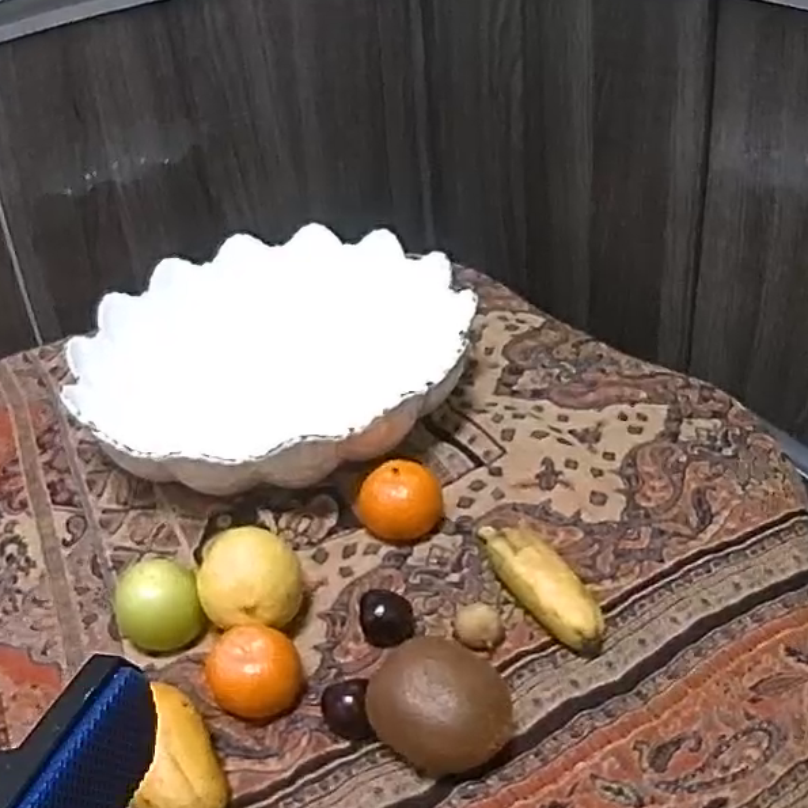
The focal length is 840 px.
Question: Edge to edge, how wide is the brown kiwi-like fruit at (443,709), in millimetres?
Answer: My estimate is 63 mm.

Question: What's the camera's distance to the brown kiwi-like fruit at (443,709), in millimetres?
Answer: Roughly 331 mm from the viewpoint.

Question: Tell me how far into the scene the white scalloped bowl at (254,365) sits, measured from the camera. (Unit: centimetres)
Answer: The depth is 60.7 cm.

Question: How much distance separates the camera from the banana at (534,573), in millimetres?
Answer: Maybe 416 mm.

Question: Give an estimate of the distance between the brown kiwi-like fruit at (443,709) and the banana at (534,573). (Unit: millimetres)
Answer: 103 mm

